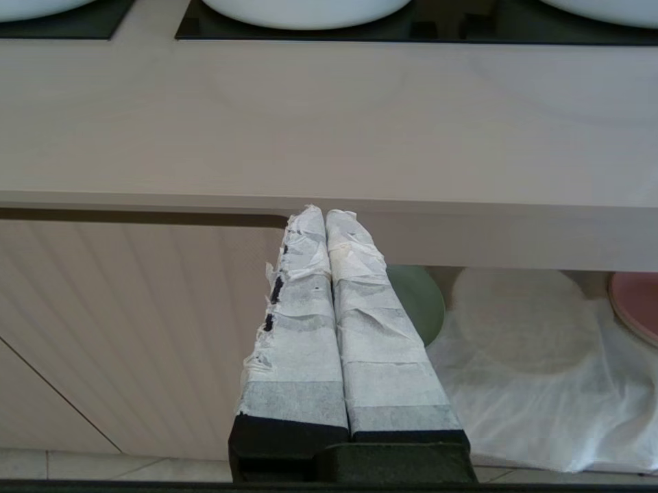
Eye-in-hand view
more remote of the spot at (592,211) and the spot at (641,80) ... spot at (641,80)
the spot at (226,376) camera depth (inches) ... 24.4
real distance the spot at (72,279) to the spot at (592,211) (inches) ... 19.1
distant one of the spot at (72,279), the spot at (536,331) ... spot at (536,331)
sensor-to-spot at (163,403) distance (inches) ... 27.5
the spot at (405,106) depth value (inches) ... 18.0
